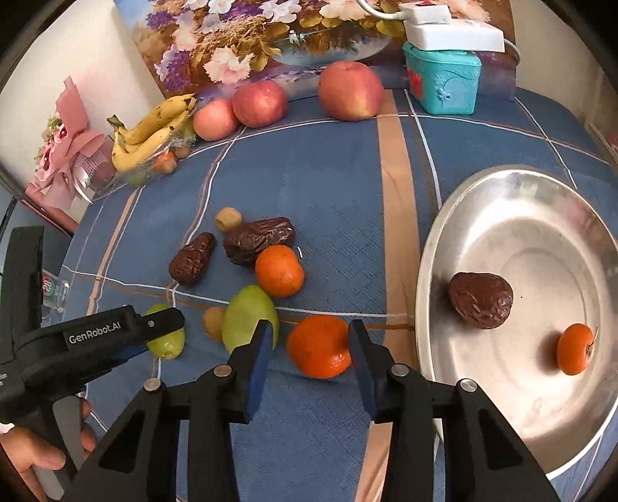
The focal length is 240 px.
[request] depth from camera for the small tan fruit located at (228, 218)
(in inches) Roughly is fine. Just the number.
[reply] 8
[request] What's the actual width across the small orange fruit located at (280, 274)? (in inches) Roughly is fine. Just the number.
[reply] 1
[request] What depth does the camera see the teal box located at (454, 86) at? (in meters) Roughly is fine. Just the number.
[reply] 0.16
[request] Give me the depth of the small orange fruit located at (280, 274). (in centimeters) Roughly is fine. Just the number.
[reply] 15
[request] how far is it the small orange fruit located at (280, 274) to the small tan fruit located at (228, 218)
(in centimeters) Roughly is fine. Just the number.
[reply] 9
